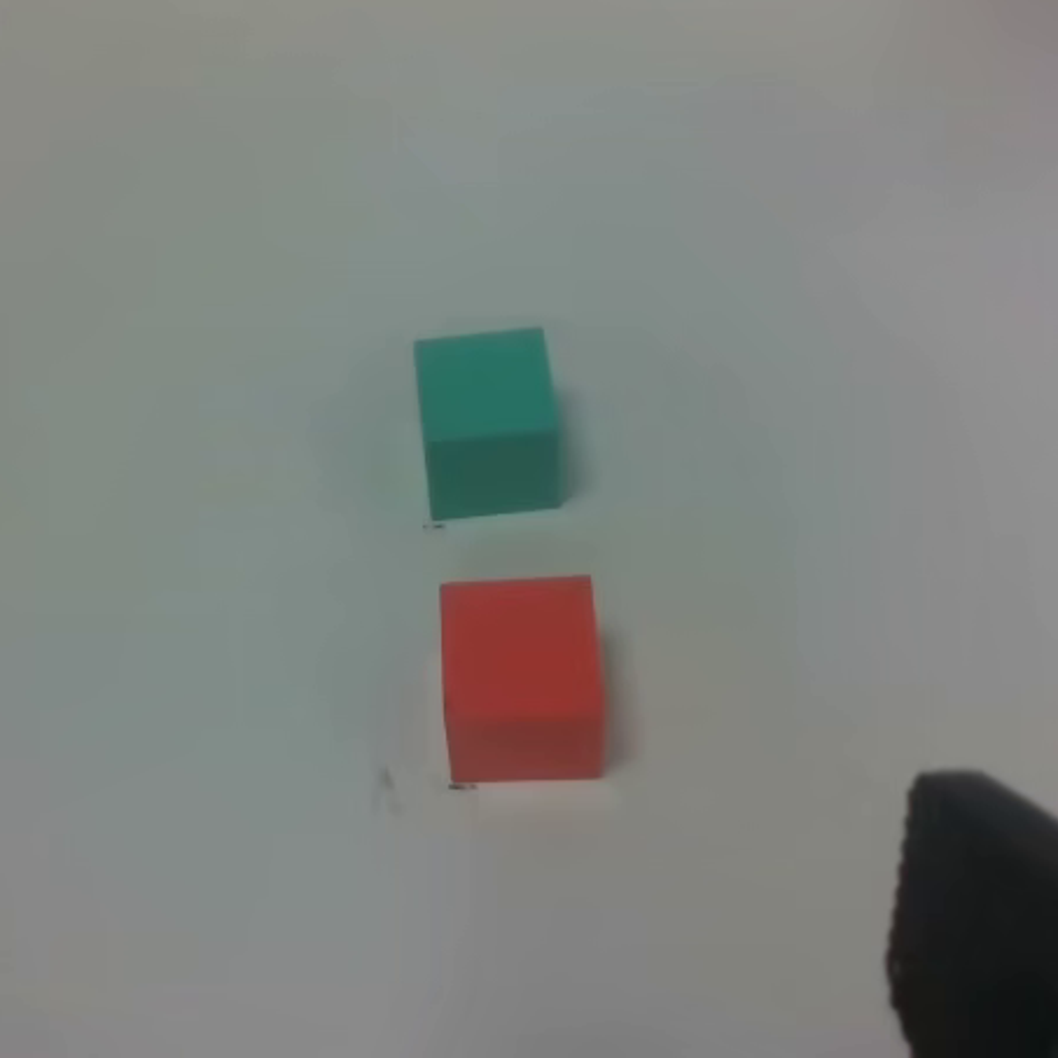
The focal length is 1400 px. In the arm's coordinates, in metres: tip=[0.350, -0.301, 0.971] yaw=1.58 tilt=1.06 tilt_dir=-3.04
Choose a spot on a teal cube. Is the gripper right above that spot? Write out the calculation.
Teal cube: pixel (491, 421)
Going straight down, the gripper lands: below the image
Error right in the image ~ 0.008 m
Error up in the image ~ 0.212 m
Image right, in the arm's axes = (cos(yaw), sin(yaw)) = (cos(1.58), sin(1.58)) = (-0.009, 1.000)
Image up, in the arm's axes = (-sin(yaw), cos(yaw)) = (-1.000, -0.009)
Move = error right * image right + error up * image up = 0.008 * (-0.009, 1.000) + 0.212 * (-1.000, -0.009) = (-0.212, 0.006) m
Goal = tip + move = (0.350, -0.301) + (-0.212, 0.006) = (0.138, -0.295) m
Length of the move = sqrt((-0.212)**2 + 0.006**2) = 0.212 m
Lined up (within 0.02 m)? 0.212 >= 0.02, so no
